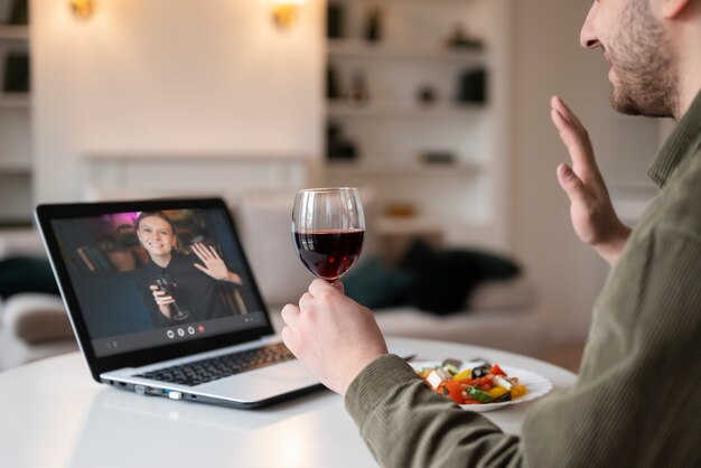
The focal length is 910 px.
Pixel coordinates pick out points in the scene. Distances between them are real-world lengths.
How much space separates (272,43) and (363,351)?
4389 millimetres

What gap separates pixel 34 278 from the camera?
3.35 m

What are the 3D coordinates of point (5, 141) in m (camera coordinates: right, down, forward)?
(-1.89, -0.50, 4.97)

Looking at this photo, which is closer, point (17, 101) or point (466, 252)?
point (466, 252)

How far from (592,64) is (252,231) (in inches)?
109

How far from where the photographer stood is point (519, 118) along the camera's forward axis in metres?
5.44

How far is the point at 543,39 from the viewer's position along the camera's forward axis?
544cm

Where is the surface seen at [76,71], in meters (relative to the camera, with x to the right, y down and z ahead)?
(-1.45, -0.87, 4.83)

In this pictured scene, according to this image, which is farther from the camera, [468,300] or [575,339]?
[575,339]

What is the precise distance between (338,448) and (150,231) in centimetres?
60

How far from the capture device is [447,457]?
30.7 inches

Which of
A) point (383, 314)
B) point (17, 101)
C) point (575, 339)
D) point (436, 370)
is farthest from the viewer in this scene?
point (575, 339)

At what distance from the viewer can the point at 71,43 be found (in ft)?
15.8

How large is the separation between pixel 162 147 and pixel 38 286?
1.82m

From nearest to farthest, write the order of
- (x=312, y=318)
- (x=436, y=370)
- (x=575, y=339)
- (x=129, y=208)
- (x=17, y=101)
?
(x=312, y=318), (x=436, y=370), (x=129, y=208), (x=17, y=101), (x=575, y=339)

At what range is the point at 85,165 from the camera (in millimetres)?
4855

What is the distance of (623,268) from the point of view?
0.69m

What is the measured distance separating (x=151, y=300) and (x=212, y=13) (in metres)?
3.84

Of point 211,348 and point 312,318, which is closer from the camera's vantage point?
point 312,318

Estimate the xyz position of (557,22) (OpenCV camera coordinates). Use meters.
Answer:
(1.23, -1.26, 5.42)

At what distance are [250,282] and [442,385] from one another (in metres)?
0.50

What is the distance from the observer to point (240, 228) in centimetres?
370

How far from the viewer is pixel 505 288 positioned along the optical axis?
363 centimetres
